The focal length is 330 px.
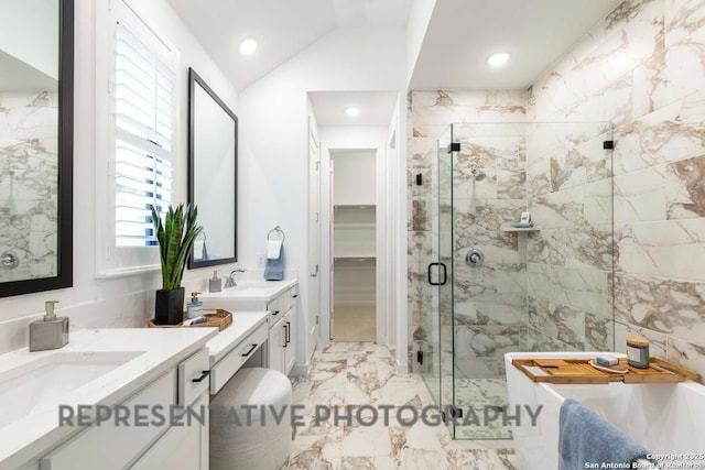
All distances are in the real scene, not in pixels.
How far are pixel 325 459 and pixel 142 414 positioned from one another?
1256 mm

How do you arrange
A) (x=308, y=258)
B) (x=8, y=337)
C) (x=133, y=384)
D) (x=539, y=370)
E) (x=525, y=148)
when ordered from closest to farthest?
(x=133, y=384)
(x=8, y=337)
(x=539, y=370)
(x=525, y=148)
(x=308, y=258)

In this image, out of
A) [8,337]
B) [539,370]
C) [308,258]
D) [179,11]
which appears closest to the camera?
[8,337]

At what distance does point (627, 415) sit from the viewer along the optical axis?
1504 mm

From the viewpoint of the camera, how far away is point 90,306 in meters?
1.33

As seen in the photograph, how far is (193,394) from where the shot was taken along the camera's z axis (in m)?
1.12

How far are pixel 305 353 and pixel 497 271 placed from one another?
1.75 meters

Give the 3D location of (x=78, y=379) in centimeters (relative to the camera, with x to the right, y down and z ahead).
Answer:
(-82, 43, 99)

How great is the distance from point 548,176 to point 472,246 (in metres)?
0.75

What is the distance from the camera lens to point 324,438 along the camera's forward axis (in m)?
1.99

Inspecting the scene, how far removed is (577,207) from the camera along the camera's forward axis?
7.16 ft

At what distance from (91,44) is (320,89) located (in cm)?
184

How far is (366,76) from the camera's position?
2.95 metres

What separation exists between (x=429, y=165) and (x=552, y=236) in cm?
104

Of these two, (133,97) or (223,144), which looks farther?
(223,144)

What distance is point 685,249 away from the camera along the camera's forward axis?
1.46 meters

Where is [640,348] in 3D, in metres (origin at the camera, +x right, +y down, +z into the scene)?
(1.30, 0.51, 1.49)

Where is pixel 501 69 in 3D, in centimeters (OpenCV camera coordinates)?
(113, -126, 251)

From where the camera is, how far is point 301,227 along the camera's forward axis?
290 centimetres

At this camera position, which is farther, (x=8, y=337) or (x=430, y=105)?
(x=430, y=105)

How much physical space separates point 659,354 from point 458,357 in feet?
3.38

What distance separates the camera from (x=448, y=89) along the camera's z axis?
287cm

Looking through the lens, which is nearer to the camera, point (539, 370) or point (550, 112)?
point (539, 370)
